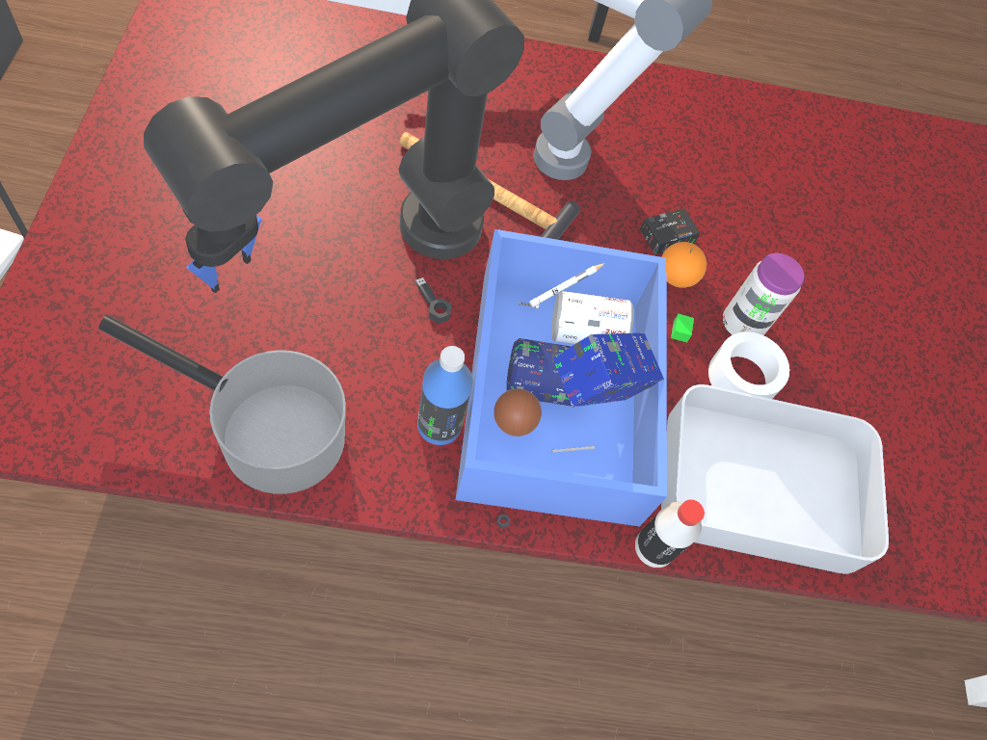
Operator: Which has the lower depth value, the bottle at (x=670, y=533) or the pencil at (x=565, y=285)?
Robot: The bottle
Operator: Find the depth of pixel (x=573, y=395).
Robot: 1.10 m
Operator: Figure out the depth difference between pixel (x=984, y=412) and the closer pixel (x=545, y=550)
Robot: 0.21 m
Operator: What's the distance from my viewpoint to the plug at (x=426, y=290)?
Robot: 1.30 m
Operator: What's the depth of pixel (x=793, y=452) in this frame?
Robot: 1.25 m
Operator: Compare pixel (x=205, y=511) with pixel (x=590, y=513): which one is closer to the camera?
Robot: Pixel (x=590, y=513)
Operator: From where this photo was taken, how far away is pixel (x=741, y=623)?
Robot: 1.74 m
